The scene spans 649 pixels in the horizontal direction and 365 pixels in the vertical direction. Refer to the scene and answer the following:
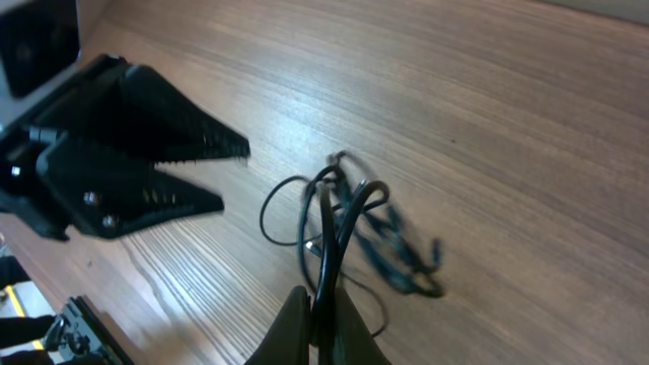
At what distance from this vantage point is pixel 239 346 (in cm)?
45.1

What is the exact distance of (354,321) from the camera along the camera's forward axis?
0.070 meters

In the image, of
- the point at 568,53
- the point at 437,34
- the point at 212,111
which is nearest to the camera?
the point at 568,53

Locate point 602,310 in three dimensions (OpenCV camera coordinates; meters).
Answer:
(0.284, 0.130, 0.328)

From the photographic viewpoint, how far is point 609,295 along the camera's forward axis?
329 millimetres

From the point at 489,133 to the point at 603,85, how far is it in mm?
129

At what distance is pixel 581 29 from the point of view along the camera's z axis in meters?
0.390

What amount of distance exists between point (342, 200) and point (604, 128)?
1.015ft

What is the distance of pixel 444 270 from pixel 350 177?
165 mm

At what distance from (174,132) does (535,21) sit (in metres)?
0.450

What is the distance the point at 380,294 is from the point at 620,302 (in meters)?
0.239

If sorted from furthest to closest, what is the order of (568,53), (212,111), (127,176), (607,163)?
1. (212,111)
2. (568,53)
3. (607,163)
4. (127,176)

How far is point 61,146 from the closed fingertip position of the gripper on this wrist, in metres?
0.139

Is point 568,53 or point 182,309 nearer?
point 568,53

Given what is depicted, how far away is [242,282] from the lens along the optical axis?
0.471 m

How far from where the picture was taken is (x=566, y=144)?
37.0 cm

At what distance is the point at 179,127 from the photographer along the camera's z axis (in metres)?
0.195

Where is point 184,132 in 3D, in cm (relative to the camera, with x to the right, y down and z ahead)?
(-8.3, -3.0, 19.8)

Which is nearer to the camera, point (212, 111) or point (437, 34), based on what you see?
point (437, 34)

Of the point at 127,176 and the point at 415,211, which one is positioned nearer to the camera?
the point at 127,176

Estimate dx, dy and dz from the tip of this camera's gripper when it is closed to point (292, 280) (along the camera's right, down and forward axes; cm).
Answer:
(-3.9, 9.9, 35.1)

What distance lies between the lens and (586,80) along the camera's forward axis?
37.7 cm

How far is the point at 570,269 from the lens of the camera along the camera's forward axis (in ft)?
1.128

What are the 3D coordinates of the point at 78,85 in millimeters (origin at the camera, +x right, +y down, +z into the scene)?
(-130, -52, 175)

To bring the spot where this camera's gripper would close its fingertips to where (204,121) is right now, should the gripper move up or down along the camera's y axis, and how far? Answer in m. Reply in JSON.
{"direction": "up", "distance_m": 0.070}

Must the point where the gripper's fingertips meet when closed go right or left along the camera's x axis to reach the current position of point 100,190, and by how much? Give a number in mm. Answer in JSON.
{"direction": "left", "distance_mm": 105}

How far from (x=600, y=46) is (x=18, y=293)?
2.523m
